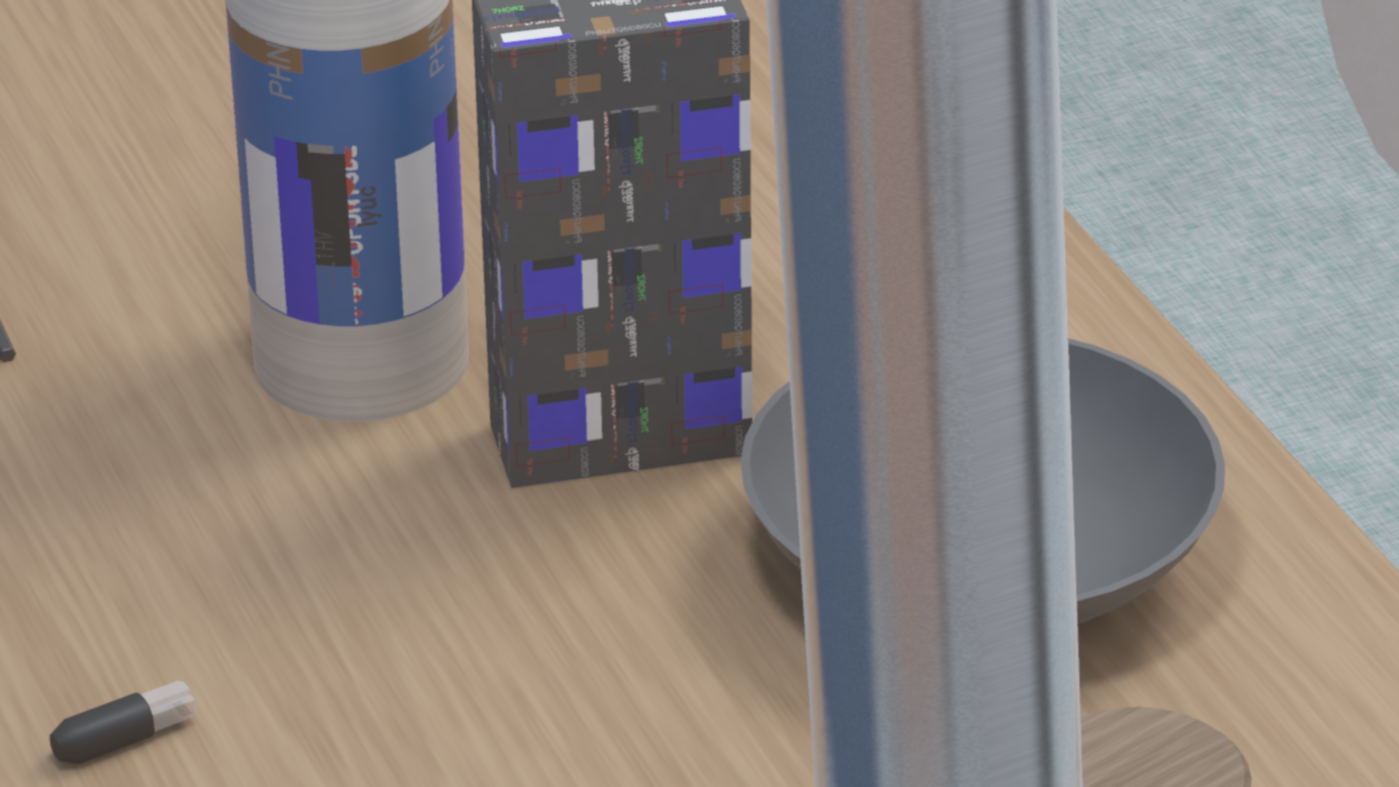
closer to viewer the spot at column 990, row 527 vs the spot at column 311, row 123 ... the spot at column 990, row 527
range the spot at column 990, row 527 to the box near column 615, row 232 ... 0.5m
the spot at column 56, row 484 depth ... 1.7m
